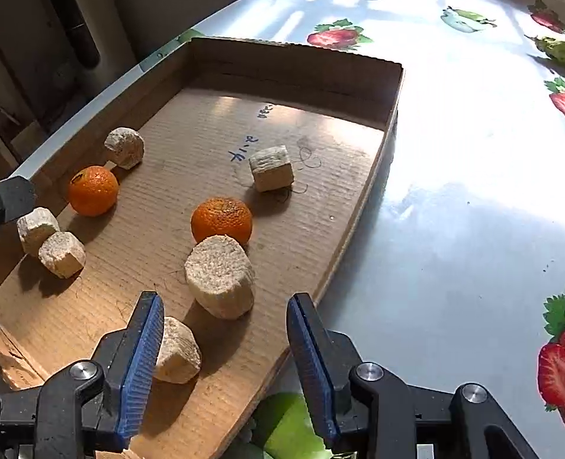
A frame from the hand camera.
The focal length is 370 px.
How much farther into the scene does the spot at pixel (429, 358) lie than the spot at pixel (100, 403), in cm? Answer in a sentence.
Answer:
From the camera, the spot at pixel (429, 358) is more distant than the spot at pixel (100, 403) by 9.0 cm.
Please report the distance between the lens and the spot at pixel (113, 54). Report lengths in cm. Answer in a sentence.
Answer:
As far as I can tell, the spot at pixel (113, 54) is 159.6 cm from the camera.
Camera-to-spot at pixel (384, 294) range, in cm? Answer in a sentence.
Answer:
The camera is separated from the spot at pixel (384, 294) by 18.1 cm.
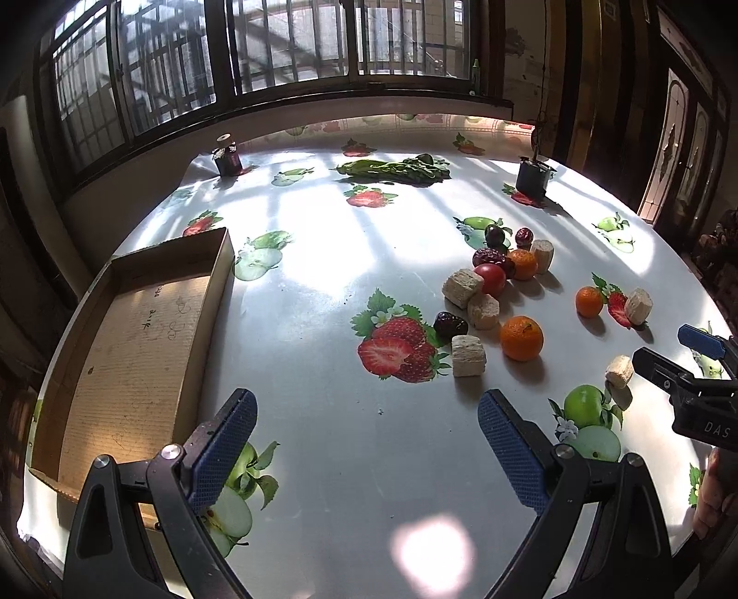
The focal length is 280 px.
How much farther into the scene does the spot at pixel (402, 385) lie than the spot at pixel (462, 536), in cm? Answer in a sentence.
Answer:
From the camera, the spot at pixel (402, 385) is more distant than the spot at pixel (462, 536) by 7.3 cm.
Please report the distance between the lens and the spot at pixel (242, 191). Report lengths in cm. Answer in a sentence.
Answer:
As far as I can tell, the spot at pixel (242, 191) is 45.6 cm from the camera.
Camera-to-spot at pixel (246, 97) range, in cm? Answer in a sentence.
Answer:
The camera is separated from the spot at pixel (246, 97) by 98.6 cm.
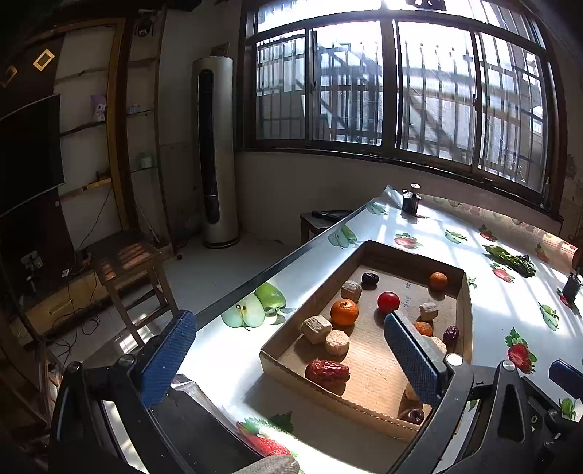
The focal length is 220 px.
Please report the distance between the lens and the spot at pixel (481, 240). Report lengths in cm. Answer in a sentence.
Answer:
As far as I can tell, the spot at pixel (481, 240) is 49.8 cm from the camera.
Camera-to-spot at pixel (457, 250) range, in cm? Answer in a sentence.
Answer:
The camera is separated from the spot at pixel (457, 250) by 44.4 cm.
